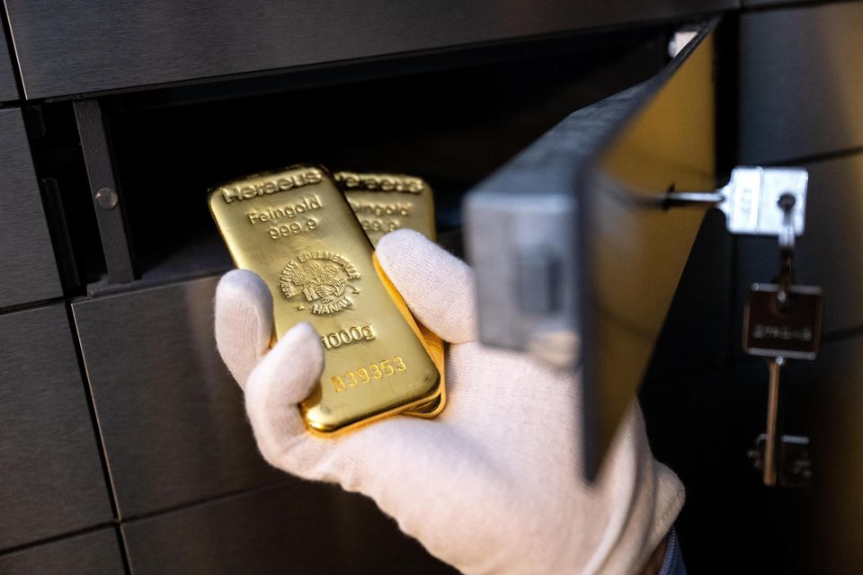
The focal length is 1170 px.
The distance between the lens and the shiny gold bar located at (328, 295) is 49 cm.
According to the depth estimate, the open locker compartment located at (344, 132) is 65 cm from the camera.
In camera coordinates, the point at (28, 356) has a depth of 48 cm.
